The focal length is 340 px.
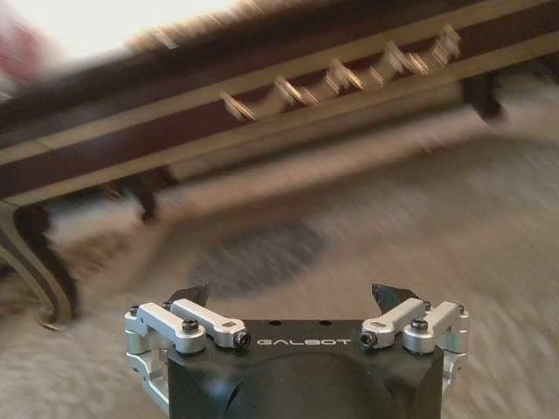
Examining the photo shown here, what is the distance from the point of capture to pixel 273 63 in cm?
60.3

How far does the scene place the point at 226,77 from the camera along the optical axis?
610 millimetres
